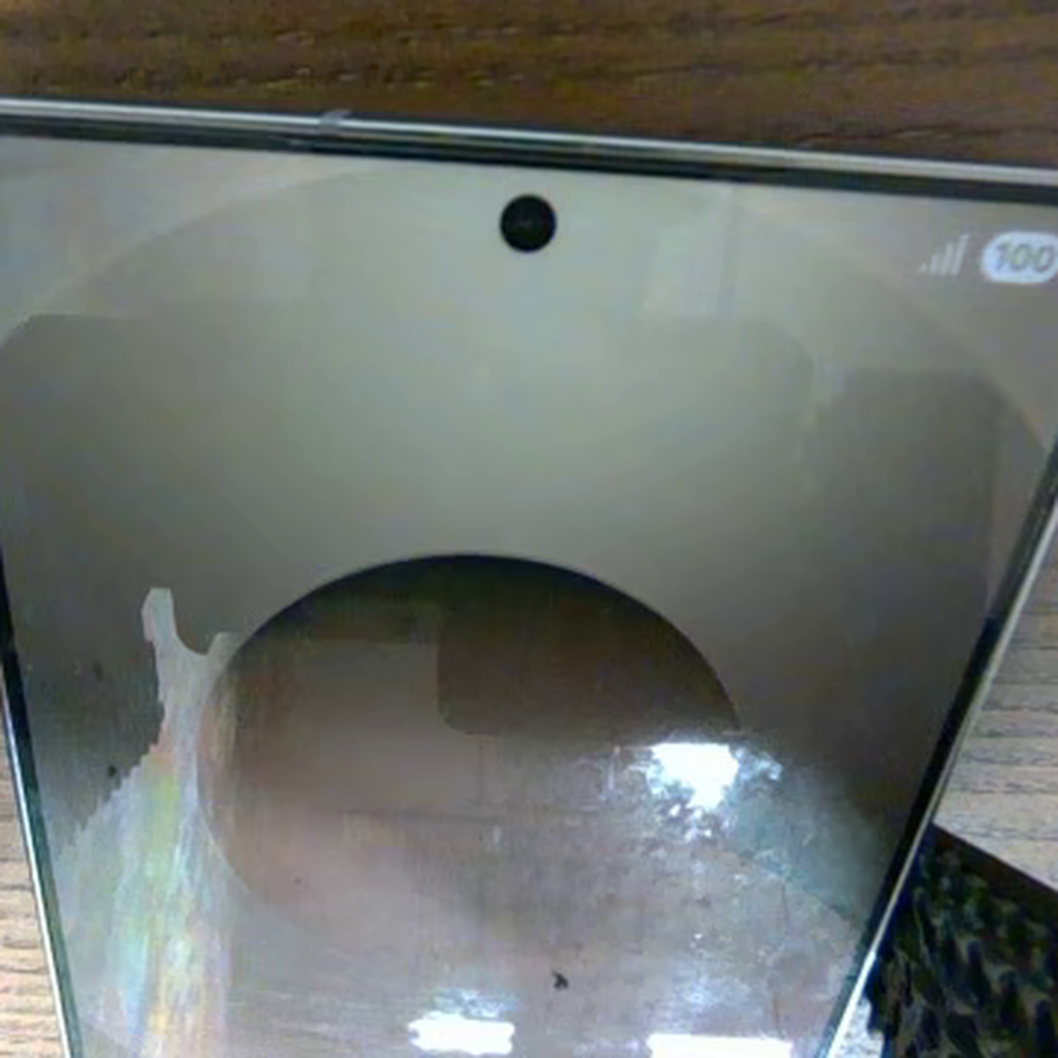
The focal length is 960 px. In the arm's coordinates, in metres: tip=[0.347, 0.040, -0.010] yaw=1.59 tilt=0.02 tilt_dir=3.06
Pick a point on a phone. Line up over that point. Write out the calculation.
Phone: pixel (521, 445)
Spot straight below the gripper: (404, 867)
Offset right in the image ≈ 0.008 m
Offset up in the image ≈ 0.048 m
Image right, in the arm's axes = (cos(yaw), sin(yaw)) = (cos(1.59), sin(1.59)) = (-0.019, 1.000)
Image up, in the arm's axes = (-sin(yaw), cos(yaw)) = (-1.000, -0.019)
Move = offset right × image right + offset up × image up = 0.008 × (-0.019, 1.000) + 0.048 × (-1.000, -0.019) = (-0.048, 0.007) m
Goal = tip + move = (0.347, 0.040) + (-0.048, 0.007) = (0.299, 0.047) m
Distance to move = √((-0.048)² + 0.007²) = 0.049 m
Lined up before the move (within 0.02 m)? 0.049 ≥ 0.02, so no
